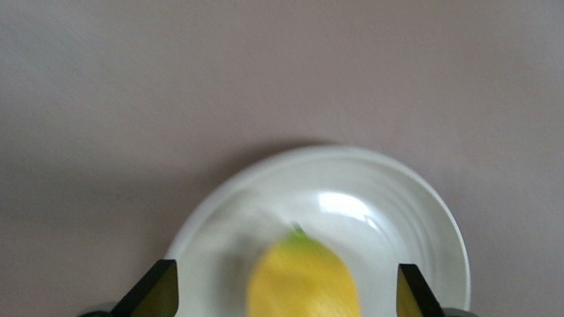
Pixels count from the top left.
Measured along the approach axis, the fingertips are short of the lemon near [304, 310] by 2.4 cm.
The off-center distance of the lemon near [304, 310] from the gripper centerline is 0.7 cm to the right.
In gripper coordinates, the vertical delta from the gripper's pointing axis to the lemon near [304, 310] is 2.7 cm down.
